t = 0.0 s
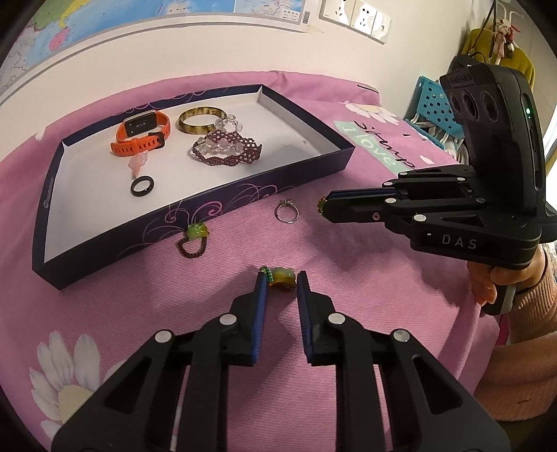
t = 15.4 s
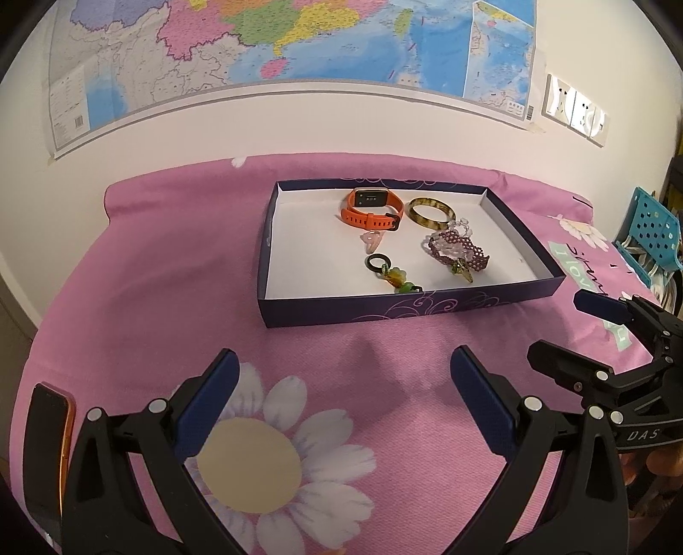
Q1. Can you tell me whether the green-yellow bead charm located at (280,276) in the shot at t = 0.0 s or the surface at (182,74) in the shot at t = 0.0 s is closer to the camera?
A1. The green-yellow bead charm located at (280,276) in the shot at t = 0.0 s.

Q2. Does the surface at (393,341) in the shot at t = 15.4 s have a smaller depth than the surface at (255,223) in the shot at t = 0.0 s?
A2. No.

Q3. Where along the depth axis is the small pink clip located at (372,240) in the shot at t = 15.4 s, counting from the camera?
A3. 257 millimeters.

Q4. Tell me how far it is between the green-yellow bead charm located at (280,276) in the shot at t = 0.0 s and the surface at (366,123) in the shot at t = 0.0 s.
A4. 340 millimeters.

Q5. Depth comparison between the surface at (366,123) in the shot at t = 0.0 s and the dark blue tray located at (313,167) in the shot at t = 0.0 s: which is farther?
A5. The surface at (366,123) in the shot at t = 0.0 s.

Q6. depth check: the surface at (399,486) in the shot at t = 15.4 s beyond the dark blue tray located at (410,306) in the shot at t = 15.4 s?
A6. No.

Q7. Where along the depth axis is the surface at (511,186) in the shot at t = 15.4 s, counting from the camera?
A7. 387 millimeters.

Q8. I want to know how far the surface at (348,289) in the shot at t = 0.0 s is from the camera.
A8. 136 millimeters.

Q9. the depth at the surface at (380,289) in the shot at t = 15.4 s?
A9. 219 millimeters.

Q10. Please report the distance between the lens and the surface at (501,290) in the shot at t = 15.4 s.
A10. 195 millimeters.

